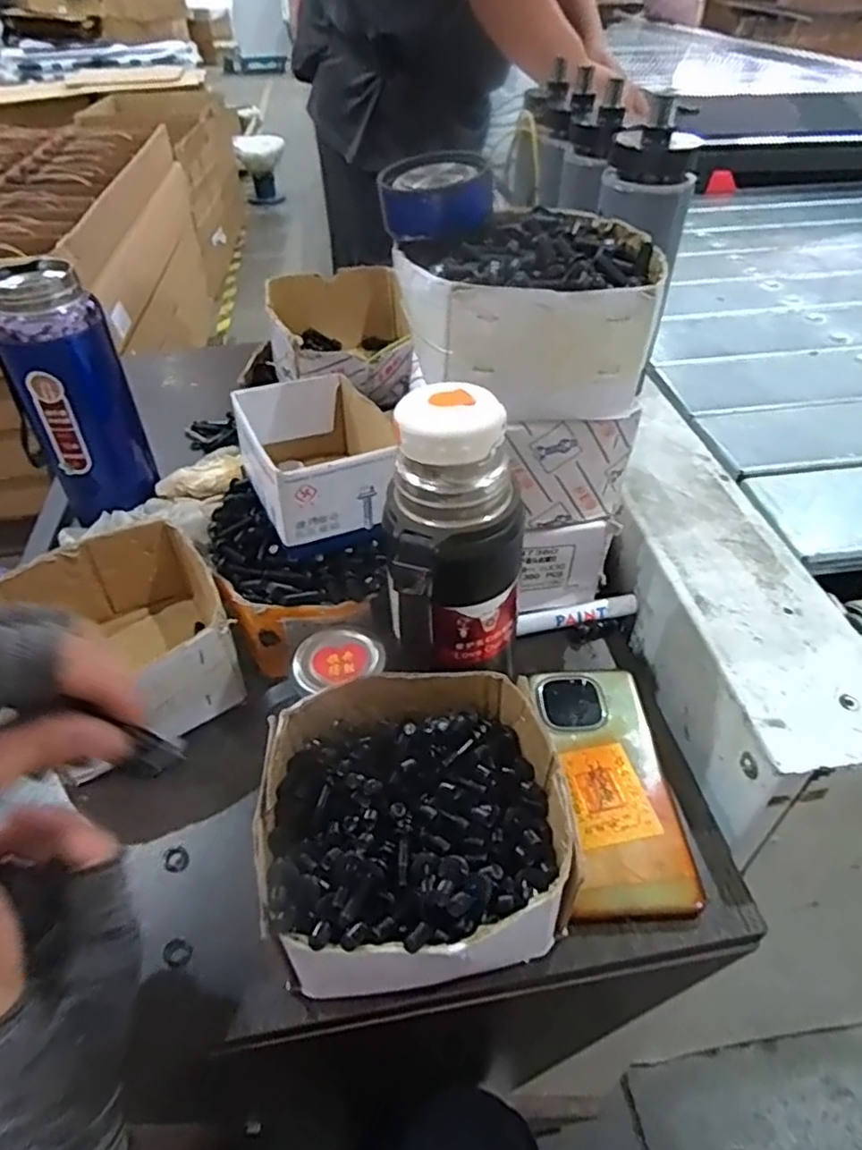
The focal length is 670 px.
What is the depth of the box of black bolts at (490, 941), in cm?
35.5
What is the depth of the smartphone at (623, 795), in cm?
41.4
